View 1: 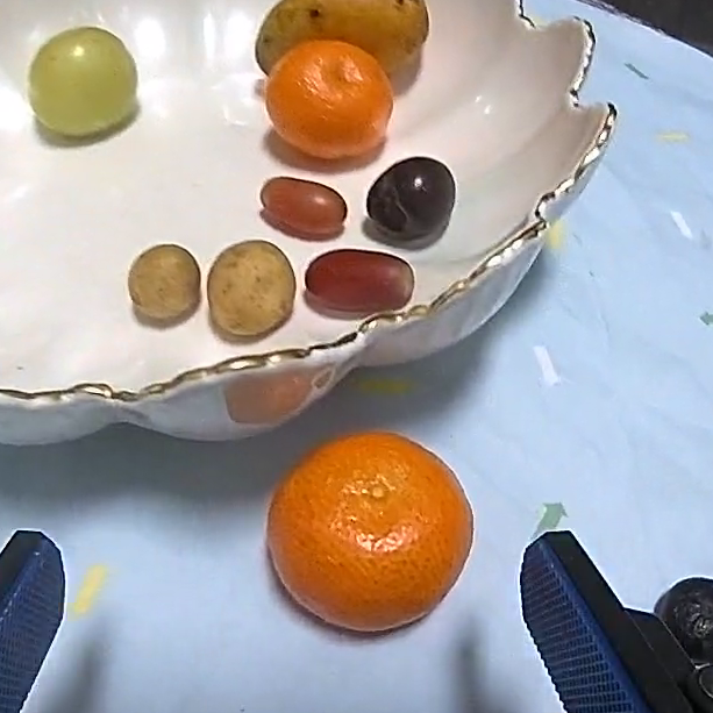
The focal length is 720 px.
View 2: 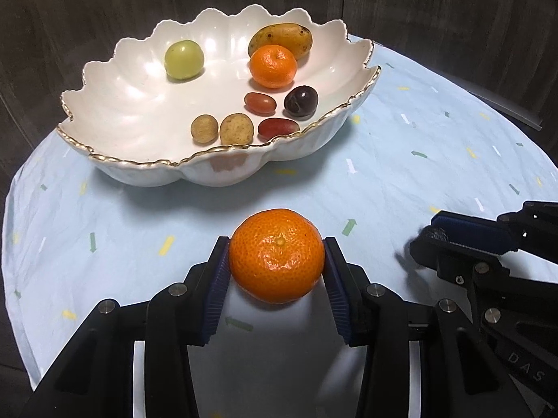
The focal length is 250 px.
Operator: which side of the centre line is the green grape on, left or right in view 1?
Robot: left
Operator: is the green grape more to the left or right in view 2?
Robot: left
